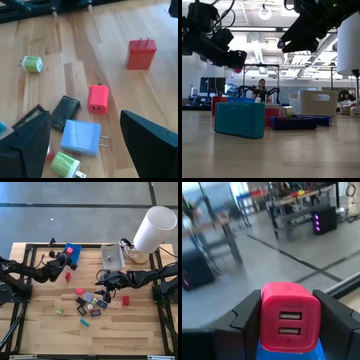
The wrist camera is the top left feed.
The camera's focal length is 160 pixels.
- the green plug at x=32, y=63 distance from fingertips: 26.9cm
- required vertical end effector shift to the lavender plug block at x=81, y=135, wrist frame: 9.7cm down
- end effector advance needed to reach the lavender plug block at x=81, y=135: 10.9cm
